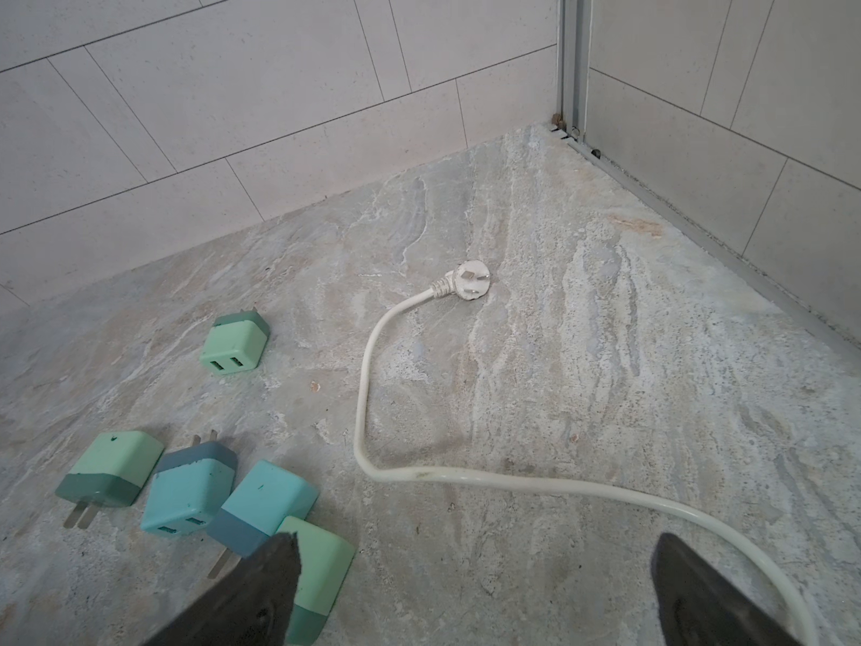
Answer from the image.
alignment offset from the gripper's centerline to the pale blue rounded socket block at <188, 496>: 0.168 m left, 0.089 m down
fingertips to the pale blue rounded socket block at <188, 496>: 0.216 m
